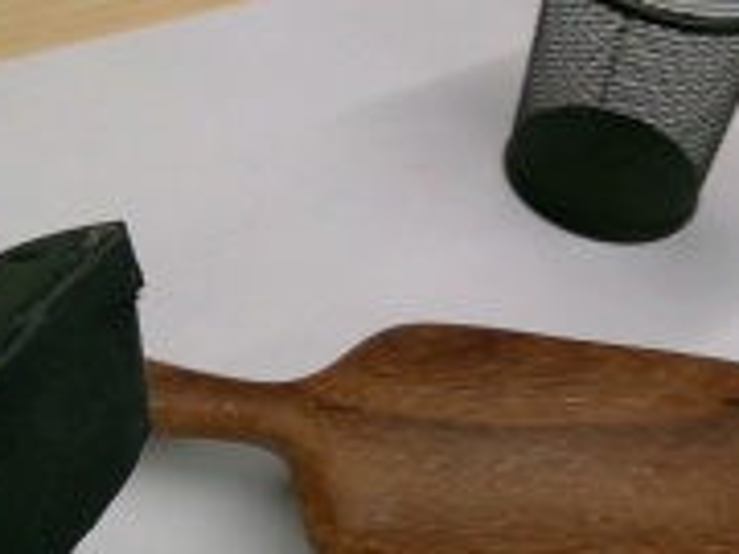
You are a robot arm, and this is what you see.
Q1. Find the distance between the paddle at 580,482 and the camera.
A1. 208mm

Q2. What is the depth value of the surface at 539,502?
A2. 207mm

Q3. Who's farther from the camera here, the surface at 322,313 or the surface at 248,551?
A3. the surface at 322,313

